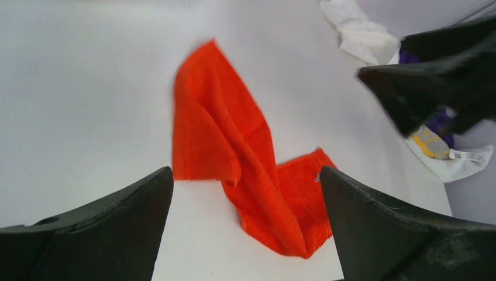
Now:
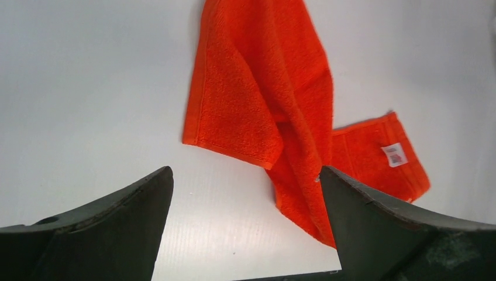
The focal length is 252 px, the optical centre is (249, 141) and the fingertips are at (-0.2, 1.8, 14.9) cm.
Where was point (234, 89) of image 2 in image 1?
[203, 133]
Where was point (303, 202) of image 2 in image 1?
[264, 220]
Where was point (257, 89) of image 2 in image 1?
[218, 132]
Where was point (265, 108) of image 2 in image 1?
[225, 144]
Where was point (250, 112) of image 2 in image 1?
[216, 148]
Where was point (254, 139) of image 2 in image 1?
[222, 166]
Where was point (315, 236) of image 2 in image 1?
[278, 250]
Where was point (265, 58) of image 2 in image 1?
[219, 112]
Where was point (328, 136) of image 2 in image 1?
[274, 167]
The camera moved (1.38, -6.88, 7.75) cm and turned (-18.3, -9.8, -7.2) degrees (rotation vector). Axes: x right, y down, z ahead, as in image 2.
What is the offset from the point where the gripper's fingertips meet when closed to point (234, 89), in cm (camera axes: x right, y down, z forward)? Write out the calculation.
Same point in image 1: (203, 133)
Lens distortion: small
Corrected for the turn = (203, 133) rotated by (18.3, 9.8, 7.2) degrees = (252, 46)
Shift in y = 46 - 89 = -43 px
Pixels from centre = 46 - 141 = -95 px
Depth = (focal length * move down - pixels from centre * move ahead) / shift = (252 * (-6.88) - (-95) * 7.75) / (-43) = (-1733.76 - (-736.25)) / (-43) = -997.51 / (-43) = 23.2 cm
Right of the camera = (x - centre x) * depth / focal length = (234 - 249) * 23.2 / 252 = -1.4 cm
Down from the camera = (y - centre y) * depth / focal length = (89 - 141) * 23.2 / 252 = -4.8 cm
From the fingertips = (right, down, depth) - fingertips = (-1.4, -4.8, 23.2) - (-0.2, 1.8, 14.9) = (-1.2, -6.6, 8.3) cm
If I closed now, would that point be between the fingertips? no
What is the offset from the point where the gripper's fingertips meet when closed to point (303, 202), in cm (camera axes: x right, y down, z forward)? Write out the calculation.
Same point in image 1: (264, 220)
Lens distortion: small
Corrected for the turn = (264, 220) rotated by (18.3, 9.8, 7.2) degrees = (302, 142)
Shift in y = 142 - 202 = -60 px
Pixels from centre = 142 - 141 = 1 px
Depth = (focal length * move down - pixels from centre * move ahead) / shift = (252 * (-6.88) - 1 * 7.75) / (-60) = (-1733.76 - 7.75) / (-60) = -1741.51 / (-60) = 29.0 cm
Right of the camera = (x - centre x) * depth / focal length = (303 - 249) * 29.0 / 252 = 6.2 cm
Down from the camera = (y - centre y) * depth / focal length = (202 - 141) * 29.0 / 252 = 7.0 cm
From the fingertips = (right, down, depth) - fingertips = (6.2, 7.0, 29.0) - (-0.2, 1.8, 14.9) = (6.4, 5.2, 14.1) cm
If I closed now, would that point be between the fingertips? no
